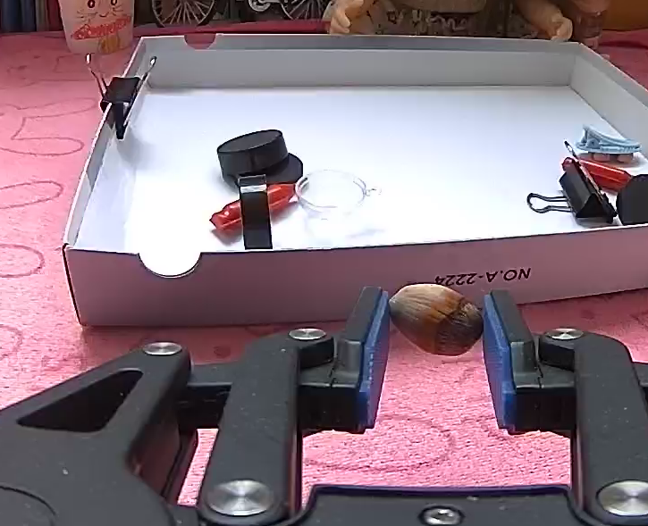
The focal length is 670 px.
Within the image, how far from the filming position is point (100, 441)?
7.6 centimetres

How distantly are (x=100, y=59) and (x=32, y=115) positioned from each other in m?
0.102

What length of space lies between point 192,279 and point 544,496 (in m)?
0.175

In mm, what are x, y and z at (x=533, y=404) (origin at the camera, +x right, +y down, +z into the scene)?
(32, 23, 101)

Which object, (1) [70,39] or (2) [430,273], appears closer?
(2) [430,273]

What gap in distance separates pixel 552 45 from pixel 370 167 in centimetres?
18.7

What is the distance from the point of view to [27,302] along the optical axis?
0.808ft

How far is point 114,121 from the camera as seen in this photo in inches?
12.46

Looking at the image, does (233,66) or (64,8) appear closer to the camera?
(233,66)

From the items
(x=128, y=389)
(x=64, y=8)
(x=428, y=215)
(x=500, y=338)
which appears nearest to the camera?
(x=128, y=389)

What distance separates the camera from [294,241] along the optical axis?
28.4 cm

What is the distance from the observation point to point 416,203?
315 millimetres

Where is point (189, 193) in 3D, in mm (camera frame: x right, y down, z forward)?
(-63, -31, 309)

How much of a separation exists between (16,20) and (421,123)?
1.191 feet

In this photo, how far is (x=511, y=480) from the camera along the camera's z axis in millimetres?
191

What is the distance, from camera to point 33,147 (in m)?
0.347

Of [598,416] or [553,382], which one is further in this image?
[553,382]

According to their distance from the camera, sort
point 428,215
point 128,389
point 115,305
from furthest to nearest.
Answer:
point 428,215 > point 115,305 > point 128,389

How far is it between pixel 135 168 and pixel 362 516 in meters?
0.283

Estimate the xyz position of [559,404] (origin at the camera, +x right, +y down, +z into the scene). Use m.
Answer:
(0.036, 0.023, 0.100)

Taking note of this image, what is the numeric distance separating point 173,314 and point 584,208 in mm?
195

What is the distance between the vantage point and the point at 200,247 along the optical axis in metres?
0.276

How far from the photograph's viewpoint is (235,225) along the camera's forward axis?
290 mm
